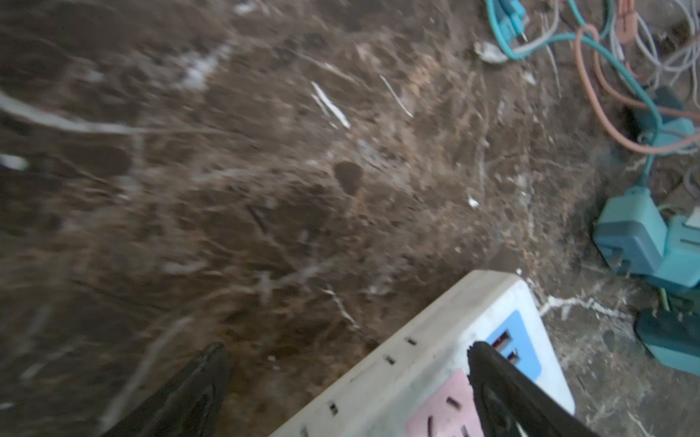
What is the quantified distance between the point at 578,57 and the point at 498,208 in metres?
0.149

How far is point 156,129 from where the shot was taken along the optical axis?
0.318ft

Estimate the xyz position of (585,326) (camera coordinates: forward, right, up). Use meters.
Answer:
(0.186, 0.183, -0.077)

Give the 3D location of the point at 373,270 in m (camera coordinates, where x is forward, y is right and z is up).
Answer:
(0.126, 0.014, -0.025)

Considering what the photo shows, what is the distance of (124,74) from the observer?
0.095 m

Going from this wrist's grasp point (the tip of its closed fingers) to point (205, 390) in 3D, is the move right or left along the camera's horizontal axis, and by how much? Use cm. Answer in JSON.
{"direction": "left", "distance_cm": 4.6}

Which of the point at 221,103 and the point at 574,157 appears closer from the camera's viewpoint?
the point at 221,103

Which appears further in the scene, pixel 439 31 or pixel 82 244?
pixel 439 31

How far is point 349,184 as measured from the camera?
12.5 cm

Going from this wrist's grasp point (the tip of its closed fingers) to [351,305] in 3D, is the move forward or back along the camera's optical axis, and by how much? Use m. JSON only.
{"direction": "forward", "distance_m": 0.026}

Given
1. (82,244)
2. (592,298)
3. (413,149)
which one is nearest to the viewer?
(82,244)

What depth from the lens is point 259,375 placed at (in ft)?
0.334

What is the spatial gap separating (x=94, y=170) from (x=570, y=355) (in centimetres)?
28.9

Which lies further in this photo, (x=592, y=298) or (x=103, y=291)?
(x=592, y=298)

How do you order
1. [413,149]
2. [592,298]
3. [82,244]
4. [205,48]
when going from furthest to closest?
[592,298]
[413,149]
[205,48]
[82,244]

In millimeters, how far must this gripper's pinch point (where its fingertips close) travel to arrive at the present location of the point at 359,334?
27

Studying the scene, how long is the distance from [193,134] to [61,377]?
0.090 metres

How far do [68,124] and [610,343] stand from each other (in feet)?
1.159

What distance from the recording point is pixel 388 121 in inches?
5.42

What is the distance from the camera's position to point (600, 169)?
216mm

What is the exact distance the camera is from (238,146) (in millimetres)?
108

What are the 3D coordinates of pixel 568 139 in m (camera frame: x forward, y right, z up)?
(0.202, 0.184, 0.061)

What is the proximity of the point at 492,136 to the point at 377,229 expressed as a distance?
0.360ft

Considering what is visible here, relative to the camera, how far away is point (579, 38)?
0.665 ft

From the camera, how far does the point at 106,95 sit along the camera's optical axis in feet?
0.302

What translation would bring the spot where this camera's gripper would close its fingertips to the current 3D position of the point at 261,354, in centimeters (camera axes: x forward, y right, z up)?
(0.9, -3.5, -0.3)

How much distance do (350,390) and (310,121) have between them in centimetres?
11.5
